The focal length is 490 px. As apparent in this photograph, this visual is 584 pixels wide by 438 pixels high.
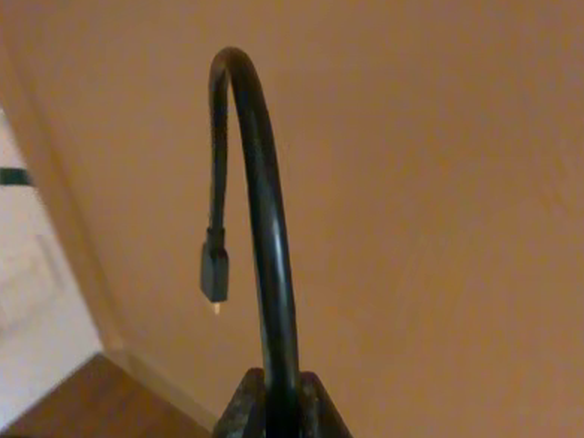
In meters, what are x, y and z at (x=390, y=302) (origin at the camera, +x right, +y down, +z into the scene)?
(0.065, 0.055, 0.320)

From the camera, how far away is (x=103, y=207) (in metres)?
0.508

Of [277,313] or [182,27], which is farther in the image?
[182,27]

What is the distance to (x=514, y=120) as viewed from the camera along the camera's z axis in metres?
0.219

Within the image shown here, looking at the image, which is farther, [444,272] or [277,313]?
[444,272]

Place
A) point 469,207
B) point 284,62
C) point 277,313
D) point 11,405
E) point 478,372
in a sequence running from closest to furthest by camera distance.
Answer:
point 277,313
point 469,207
point 284,62
point 478,372
point 11,405

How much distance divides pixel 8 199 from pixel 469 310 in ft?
1.524

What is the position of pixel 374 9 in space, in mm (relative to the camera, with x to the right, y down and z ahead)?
(39, -100, 232)

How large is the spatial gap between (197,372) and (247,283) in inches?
8.41

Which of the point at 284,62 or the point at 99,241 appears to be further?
the point at 99,241

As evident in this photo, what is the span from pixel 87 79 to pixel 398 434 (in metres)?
0.387

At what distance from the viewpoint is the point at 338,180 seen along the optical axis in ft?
0.973

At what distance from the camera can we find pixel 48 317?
1.974ft

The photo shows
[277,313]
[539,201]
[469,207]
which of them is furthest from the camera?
[469,207]

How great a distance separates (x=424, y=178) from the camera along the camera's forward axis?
26.0cm

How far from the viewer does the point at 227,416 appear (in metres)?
0.073

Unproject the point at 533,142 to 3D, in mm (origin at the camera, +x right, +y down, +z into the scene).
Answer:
(109, -34, 219)

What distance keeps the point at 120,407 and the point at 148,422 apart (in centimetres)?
4.7

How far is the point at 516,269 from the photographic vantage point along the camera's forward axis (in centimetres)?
25.5

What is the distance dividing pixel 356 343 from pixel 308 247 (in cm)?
8.3

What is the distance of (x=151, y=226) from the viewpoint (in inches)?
18.39

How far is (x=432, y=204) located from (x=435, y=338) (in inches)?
3.82

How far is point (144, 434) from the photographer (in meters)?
0.607
